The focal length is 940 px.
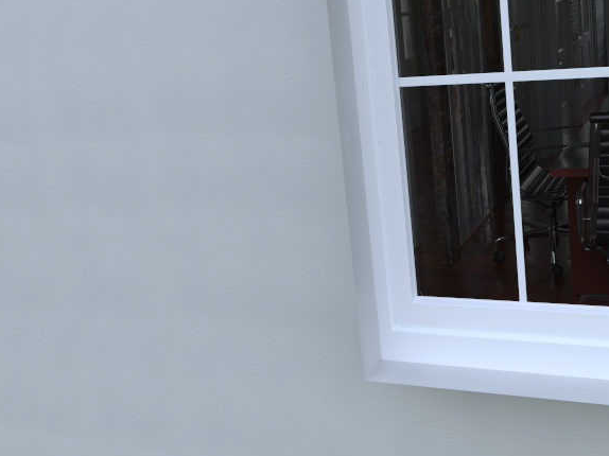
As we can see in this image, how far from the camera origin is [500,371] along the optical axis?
2.35 meters

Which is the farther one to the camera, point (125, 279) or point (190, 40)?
point (125, 279)

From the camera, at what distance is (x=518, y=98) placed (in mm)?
6997

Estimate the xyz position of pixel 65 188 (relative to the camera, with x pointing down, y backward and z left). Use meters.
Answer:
(-0.13, -2.95, 0.76)

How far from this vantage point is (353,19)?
2.25 m

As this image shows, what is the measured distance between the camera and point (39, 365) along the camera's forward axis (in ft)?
10.5

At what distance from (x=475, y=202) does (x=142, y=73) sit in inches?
141

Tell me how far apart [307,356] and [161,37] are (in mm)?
1009

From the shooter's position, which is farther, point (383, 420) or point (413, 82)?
point (383, 420)

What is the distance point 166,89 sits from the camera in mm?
2693

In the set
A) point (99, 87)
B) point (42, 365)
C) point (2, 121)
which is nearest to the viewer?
point (99, 87)

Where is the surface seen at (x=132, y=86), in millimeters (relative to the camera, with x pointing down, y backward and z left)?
(-417, -2738, 509)

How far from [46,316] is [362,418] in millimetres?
1127

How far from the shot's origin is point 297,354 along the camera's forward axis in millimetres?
2761

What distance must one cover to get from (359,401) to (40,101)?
133 cm

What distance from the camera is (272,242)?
269 centimetres

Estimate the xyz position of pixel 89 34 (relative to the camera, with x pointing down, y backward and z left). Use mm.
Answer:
(-576, -2749, 640)

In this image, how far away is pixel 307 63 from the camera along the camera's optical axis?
8.15ft

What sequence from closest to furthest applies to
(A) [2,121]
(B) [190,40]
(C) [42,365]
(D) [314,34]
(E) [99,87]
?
(D) [314,34], (B) [190,40], (E) [99,87], (A) [2,121], (C) [42,365]

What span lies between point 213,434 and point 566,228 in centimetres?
288

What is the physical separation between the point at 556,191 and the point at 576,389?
111 inches

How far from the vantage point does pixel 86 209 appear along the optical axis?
294cm

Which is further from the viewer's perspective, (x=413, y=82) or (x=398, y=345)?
(x=398, y=345)
